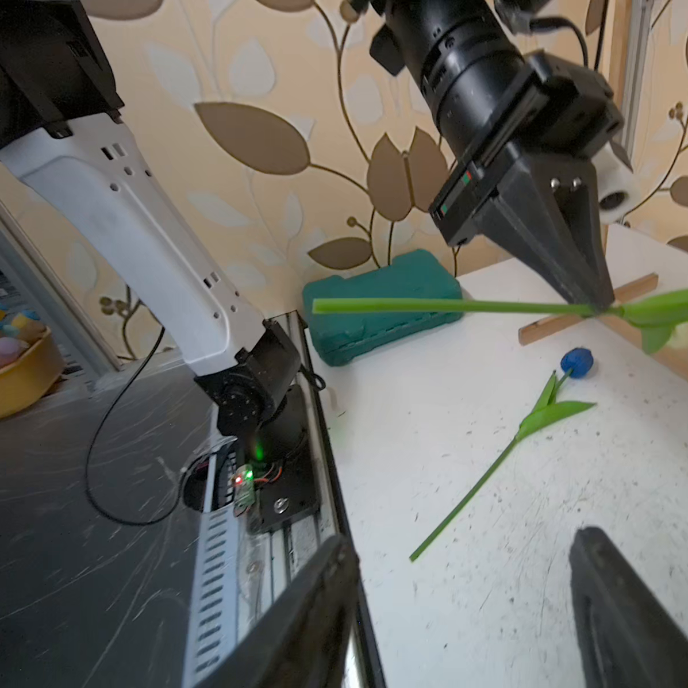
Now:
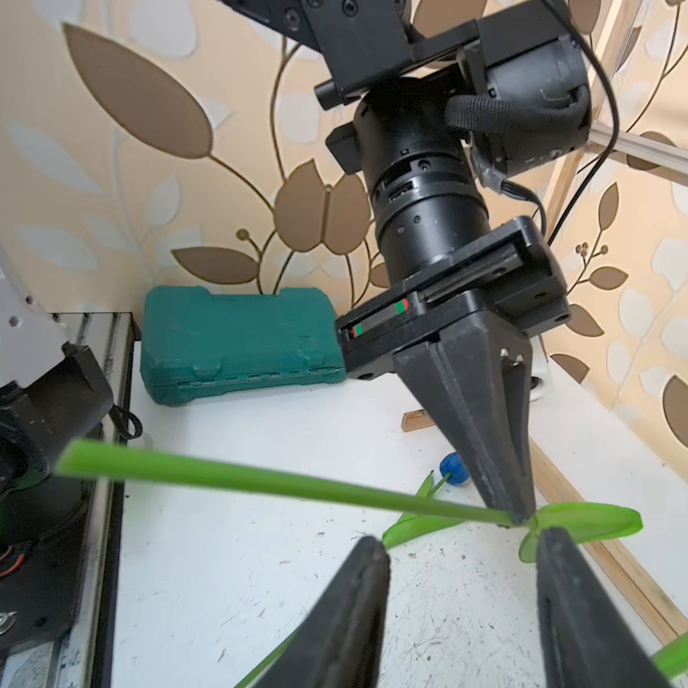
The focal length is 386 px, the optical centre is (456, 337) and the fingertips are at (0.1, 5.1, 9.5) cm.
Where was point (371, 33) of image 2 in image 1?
out of view
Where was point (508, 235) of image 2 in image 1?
[526, 78]
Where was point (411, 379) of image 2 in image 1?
[490, 231]
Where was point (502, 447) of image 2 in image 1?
[569, 258]
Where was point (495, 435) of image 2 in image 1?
[561, 250]
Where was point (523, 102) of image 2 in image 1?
out of view
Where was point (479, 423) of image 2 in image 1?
[546, 246]
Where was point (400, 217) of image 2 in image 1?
[445, 102]
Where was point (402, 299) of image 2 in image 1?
[465, 172]
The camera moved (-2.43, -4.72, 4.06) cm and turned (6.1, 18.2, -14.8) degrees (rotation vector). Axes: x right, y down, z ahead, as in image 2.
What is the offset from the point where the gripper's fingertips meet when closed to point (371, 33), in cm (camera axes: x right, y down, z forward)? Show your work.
In image 1: out of view, so can't triangulate
Estimated depth ≈ 17.0 cm
Right of the camera ≈ -3.8 cm
Down from the camera ≈ -12.5 cm
Offset = (right, down, depth) - fingertips = (-3.8, -12.5, 17.0) - (0.1, 5.1, 9.5) = (-3.9, -17.6, 7.5) cm
Between the fingers? no
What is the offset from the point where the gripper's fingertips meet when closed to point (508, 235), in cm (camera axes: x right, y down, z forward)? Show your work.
In image 1: (526, 78)
Lens distortion: small, but non-square pixels can throw off triangulation
Estimated depth ≈ 14.9 cm
Right of the camera ≈ 2.0 cm
Down from the camera ≈ -3.7 cm
Offset = (right, down, depth) - fingertips = (2.0, -3.7, 14.9) - (0.1, 5.1, 9.5) = (1.9, -8.8, 5.4) cm
Between the fingers? no
